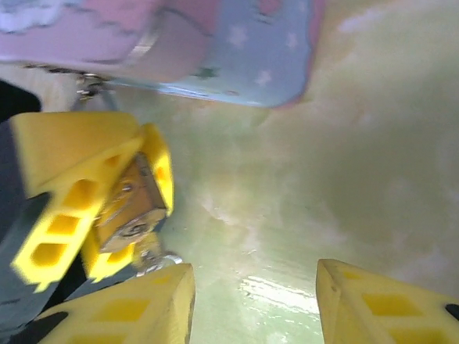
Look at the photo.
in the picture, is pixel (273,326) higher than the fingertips No.
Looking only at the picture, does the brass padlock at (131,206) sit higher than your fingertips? Yes.
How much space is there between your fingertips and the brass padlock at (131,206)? Distance is 47 millimeters.
